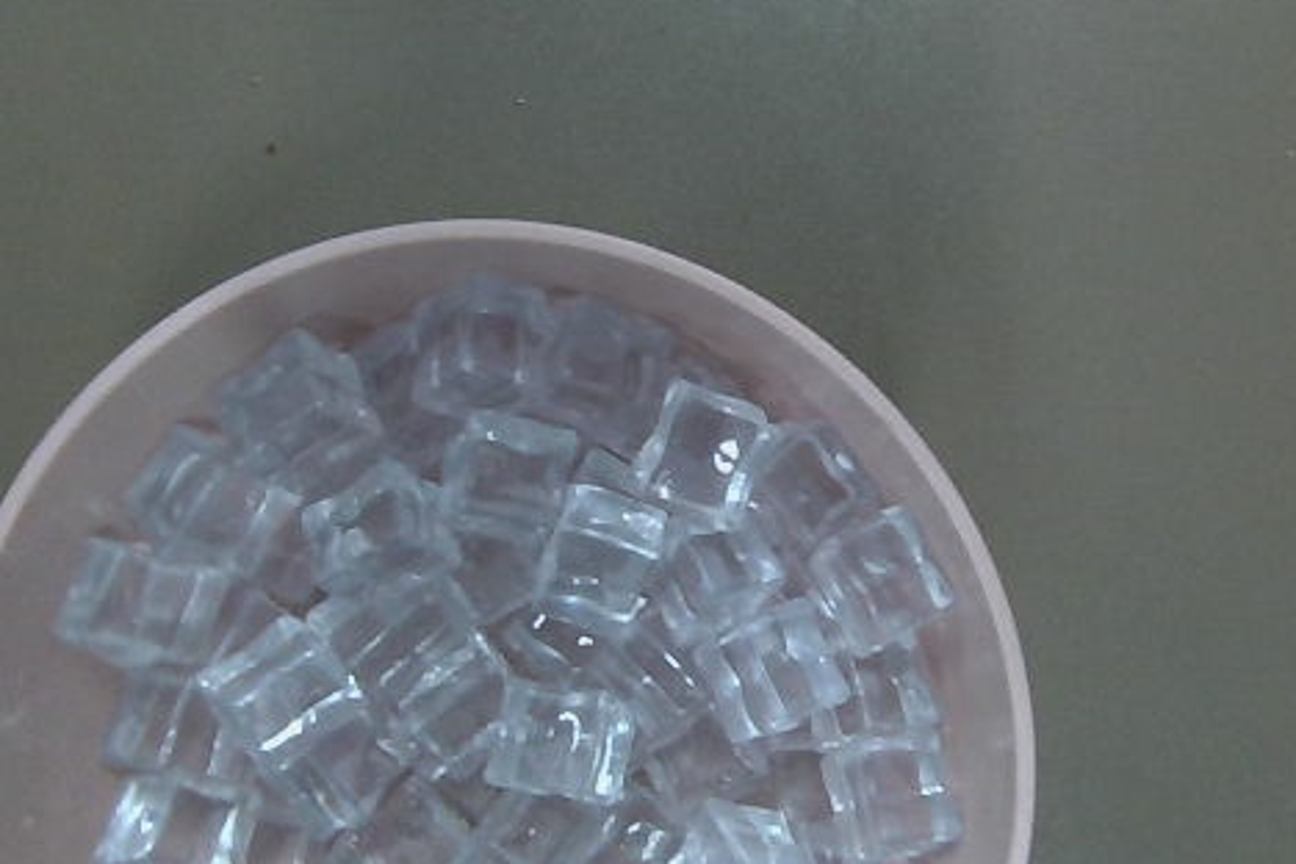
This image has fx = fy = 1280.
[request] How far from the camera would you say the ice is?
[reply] About 11.0 inches.
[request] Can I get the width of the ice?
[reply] Somewhere near 1.2 inches.
